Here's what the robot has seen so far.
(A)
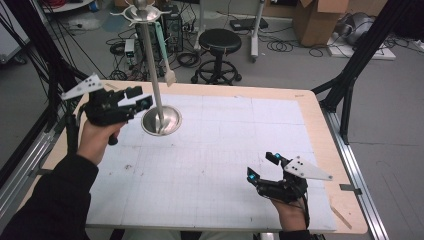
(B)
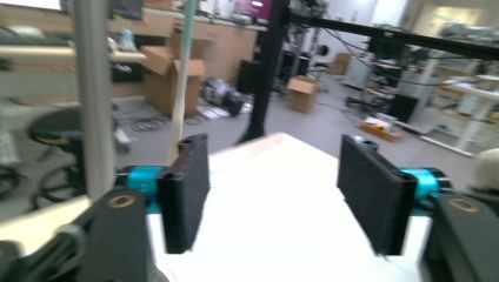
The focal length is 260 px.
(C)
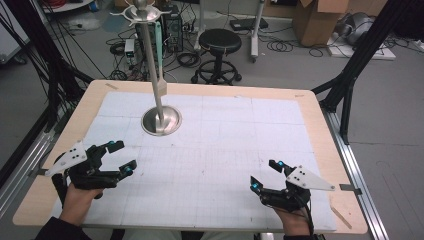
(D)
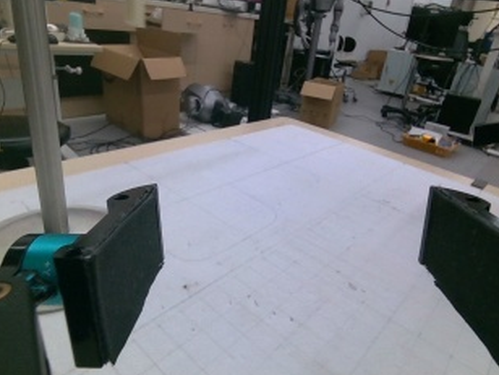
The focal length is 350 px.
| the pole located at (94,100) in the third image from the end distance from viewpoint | 0.17 m |
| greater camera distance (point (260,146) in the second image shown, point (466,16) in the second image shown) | point (466,16) in the second image shown |
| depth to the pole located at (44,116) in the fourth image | 0.26 m |
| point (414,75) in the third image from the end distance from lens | 3.39 m |
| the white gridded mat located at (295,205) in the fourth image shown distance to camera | 0.44 m |
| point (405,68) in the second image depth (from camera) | 3.42 m |
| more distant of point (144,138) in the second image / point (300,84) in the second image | point (300,84) in the second image |
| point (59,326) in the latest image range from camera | 0.24 m |
